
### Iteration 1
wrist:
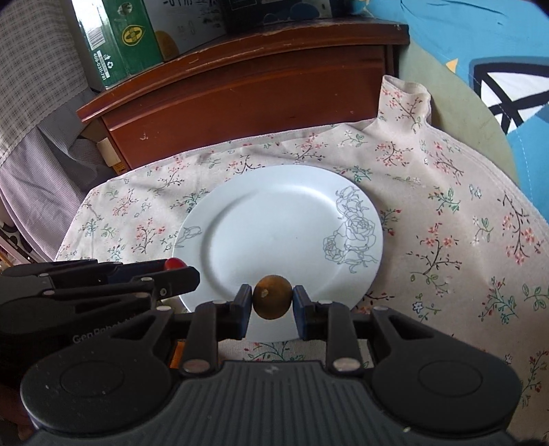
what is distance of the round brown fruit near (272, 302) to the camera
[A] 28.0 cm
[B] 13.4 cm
B
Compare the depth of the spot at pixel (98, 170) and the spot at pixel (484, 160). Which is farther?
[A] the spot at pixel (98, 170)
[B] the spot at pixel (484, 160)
A
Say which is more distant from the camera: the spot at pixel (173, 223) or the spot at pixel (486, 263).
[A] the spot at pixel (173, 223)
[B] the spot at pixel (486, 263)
A

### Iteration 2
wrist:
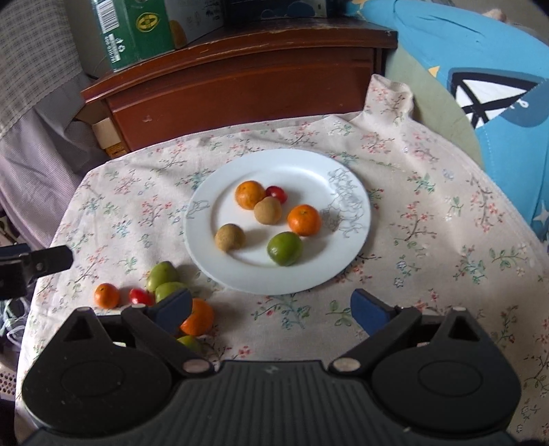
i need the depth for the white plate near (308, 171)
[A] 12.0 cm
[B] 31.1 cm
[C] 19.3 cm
B
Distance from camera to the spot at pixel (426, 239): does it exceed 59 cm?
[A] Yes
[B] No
B
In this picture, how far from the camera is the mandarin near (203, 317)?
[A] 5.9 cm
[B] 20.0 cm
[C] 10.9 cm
B
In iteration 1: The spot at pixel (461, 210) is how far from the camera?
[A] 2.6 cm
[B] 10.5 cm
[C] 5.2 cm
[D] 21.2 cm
D

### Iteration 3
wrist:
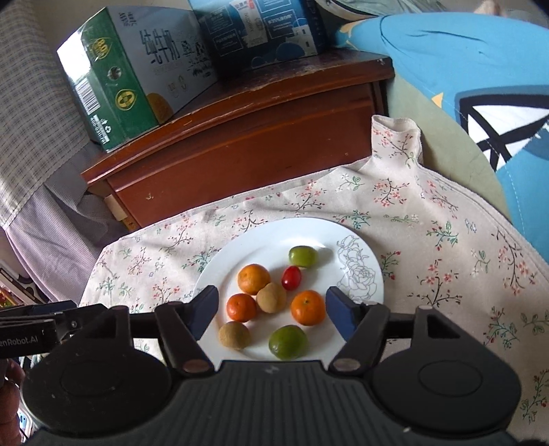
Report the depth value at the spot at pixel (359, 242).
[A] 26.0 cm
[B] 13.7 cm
A

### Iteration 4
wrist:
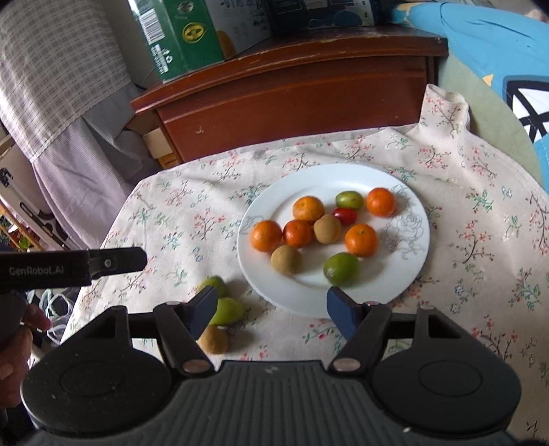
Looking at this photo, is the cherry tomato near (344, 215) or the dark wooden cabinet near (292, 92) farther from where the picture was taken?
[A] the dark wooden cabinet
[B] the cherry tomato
A
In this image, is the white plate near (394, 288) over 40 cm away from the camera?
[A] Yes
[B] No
B

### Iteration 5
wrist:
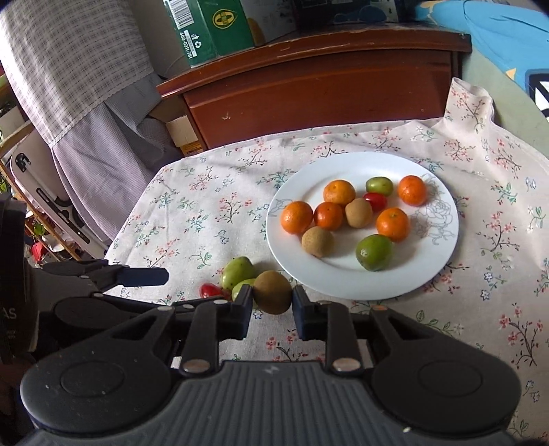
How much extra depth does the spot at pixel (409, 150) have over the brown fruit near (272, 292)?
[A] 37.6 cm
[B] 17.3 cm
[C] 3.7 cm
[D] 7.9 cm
B
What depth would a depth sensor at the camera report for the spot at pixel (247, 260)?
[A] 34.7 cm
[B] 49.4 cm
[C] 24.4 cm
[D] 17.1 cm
C
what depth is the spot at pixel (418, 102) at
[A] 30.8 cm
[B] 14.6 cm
A

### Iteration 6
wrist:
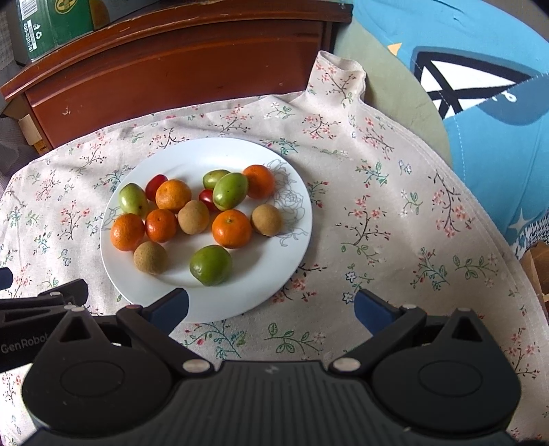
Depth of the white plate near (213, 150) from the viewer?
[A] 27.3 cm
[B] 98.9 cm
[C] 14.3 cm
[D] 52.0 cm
A
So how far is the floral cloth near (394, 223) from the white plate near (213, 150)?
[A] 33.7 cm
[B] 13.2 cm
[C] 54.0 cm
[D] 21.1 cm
D
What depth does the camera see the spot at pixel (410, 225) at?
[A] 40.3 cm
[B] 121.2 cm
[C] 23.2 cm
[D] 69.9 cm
C
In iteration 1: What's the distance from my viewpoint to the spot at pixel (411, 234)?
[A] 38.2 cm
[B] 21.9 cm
B
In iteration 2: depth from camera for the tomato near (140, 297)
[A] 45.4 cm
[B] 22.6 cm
B
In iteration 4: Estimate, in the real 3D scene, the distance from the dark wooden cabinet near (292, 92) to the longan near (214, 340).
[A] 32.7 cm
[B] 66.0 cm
A
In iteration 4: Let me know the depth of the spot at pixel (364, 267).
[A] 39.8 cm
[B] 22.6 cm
B
